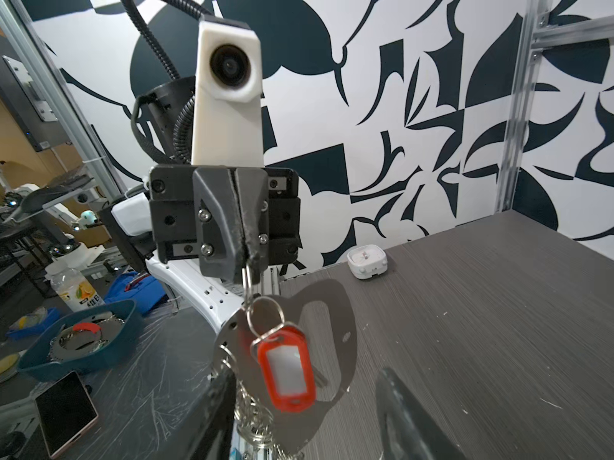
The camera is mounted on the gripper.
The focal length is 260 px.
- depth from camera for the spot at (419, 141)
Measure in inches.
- ~27.1 inches.
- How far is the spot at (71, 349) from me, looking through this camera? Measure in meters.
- ~0.628 meters.
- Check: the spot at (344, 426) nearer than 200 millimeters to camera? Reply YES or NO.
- NO.
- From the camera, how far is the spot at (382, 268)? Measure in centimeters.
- ~64.3 centimeters.
